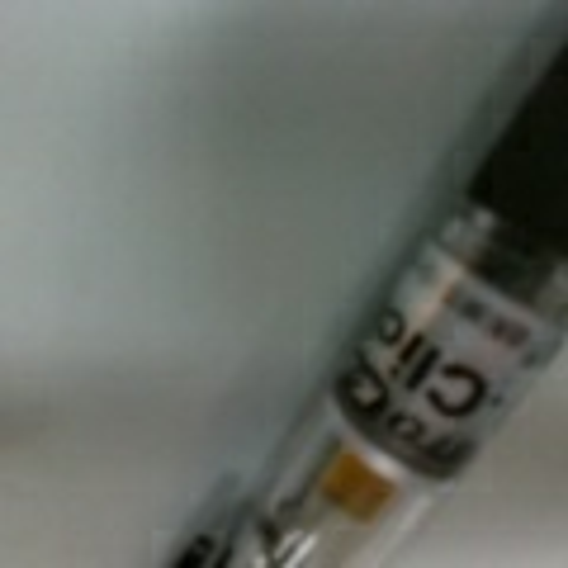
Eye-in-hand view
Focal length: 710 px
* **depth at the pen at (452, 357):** 5 cm
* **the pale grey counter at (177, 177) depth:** 6 cm
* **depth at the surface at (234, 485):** 7 cm
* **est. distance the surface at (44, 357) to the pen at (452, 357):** 3 cm
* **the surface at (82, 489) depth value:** 7 cm
